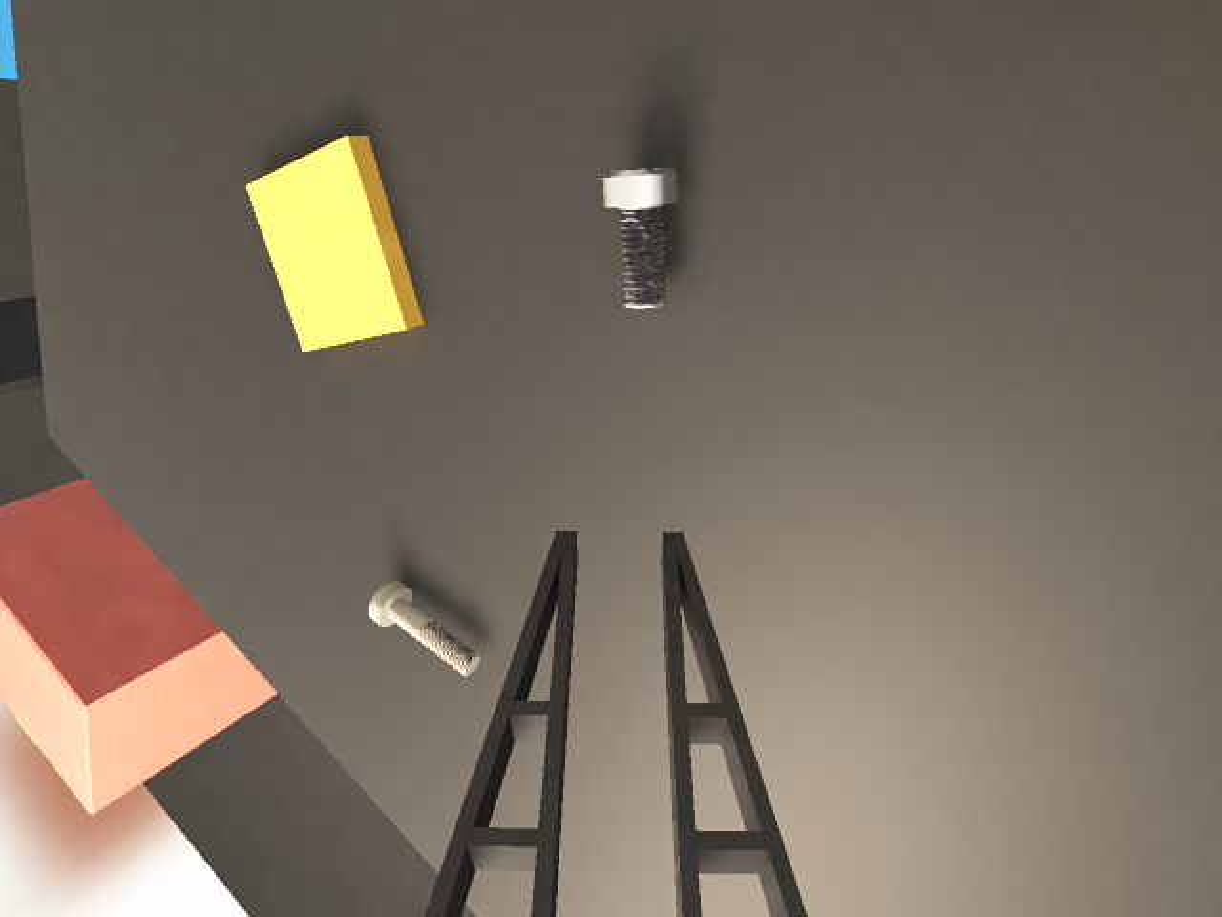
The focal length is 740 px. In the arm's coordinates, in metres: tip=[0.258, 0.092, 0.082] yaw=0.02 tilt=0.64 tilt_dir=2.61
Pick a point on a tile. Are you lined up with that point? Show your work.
Tile: at (335, 245)
Spot straight below the gripper: (820, 384)
Offset right in the image ~ -0.174 m
Offset up in the image ~ 0.022 m
Image right, in the arm's axes = (cos(yaw), sin(yaw)) = (cos(0.02), sin(0.02)) = (1.000, 0.020)
Image up, in the arm's axes = (-sin(yaw), cos(yaw)) = (-0.020, 1.000)
Move = offset right * image right + offset up * image up = -0.174 * (1.000, 0.020) + 0.022 * (-0.020, 1.000) = (-0.174, 0.019) m
Goal = tip + move = (0.258, 0.092) + (-0.174, 0.019) = (0.084, 0.111) m
Length of the move = sqrt((-0.174)**2 + 0.019**2) = 0.175 m
Lined up (within 0.02 m)? 0.175 >= 0.02, so no
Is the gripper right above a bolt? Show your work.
Bolt: at (642, 230)
Spot straight below the gripper: (820, 384)
Offset right in the image ~ -0.045 m
Offset up in the image ~ 0.036 m
Image right, in the arm's axes = (cos(yaw), sin(yaw)) = (cos(0.02), sin(0.02)) = (1.000, 0.020)
Image up, in the arm's axes = (-sin(yaw), cos(yaw)) = (-0.020, 1.000)
Move = offset right * image right + offset up * image up = -0.045 * (1.000, 0.020) + 0.036 * (-0.020, 1.000) = (-0.046, 0.035) m
Goal = tip + move = (0.258, 0.092) + (-0.046, 0.035) = (0.212, 0.127) m
Length of the move = sqrt((-0.046)**2 + 0.035**2) = 0.058 m
Lined up (within 0.02 m)? 0.058 >= 0.02, so no
